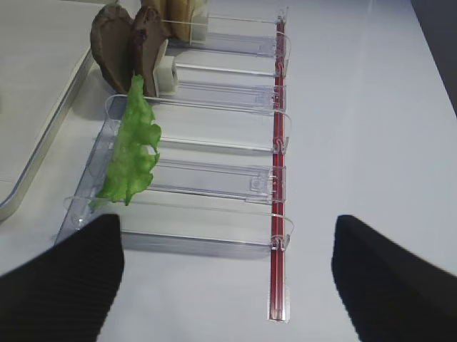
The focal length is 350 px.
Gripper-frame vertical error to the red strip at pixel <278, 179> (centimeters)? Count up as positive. -7.4
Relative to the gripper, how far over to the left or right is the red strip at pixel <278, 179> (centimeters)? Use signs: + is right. +4.8
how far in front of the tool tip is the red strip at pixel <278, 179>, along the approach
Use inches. 8.1
